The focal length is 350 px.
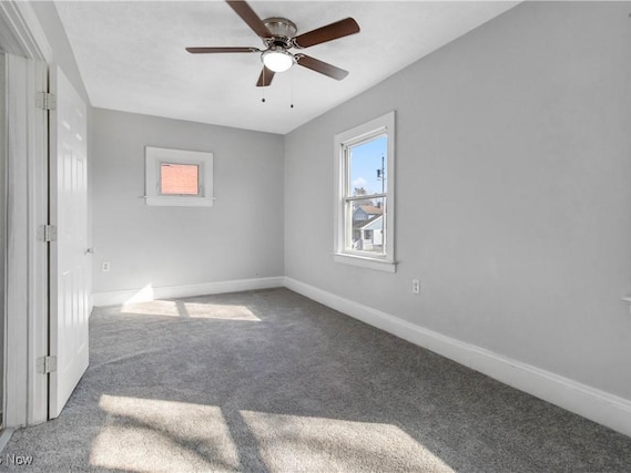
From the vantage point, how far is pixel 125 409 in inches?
80.5

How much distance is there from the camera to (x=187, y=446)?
5.55ft

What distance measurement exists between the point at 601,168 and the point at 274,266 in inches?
176

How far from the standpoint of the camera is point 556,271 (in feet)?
6.76

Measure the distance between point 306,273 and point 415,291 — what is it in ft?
7.10

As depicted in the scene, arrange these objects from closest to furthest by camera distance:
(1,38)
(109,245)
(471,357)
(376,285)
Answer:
(1,38), (471,357), (376,285), (109,245)

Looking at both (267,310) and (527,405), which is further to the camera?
(267,310)

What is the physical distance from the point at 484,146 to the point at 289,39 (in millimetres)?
1571

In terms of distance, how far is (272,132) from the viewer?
18.0ft

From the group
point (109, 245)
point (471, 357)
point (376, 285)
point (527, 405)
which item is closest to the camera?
point (527, 405)

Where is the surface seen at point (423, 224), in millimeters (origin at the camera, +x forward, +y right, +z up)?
(3026, 952, 108)

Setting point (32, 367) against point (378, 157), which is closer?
point (32, 367)

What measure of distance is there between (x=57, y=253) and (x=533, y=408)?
287cm

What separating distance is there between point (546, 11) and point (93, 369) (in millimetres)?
3884

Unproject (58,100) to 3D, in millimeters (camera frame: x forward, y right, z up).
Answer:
(1969, -1427, 758)

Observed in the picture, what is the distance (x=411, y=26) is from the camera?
2491 mm

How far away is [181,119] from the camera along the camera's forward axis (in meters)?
4.84

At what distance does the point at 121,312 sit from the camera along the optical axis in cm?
414

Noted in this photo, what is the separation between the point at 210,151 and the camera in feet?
16.6

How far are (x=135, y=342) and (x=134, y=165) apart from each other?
8.25 feet

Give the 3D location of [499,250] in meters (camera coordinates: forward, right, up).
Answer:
(2.39, 1.29, -0.10)

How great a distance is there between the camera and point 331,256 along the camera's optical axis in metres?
4.41
